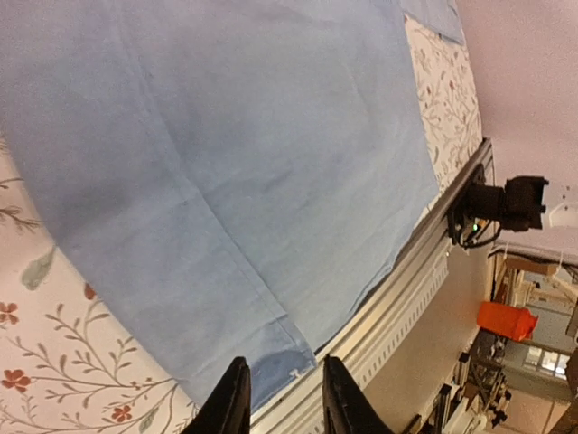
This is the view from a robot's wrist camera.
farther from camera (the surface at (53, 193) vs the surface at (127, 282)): The surface at (127, 282)
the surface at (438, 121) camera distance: 15.3 inches
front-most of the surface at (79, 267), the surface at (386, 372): The surface at (79, 267)
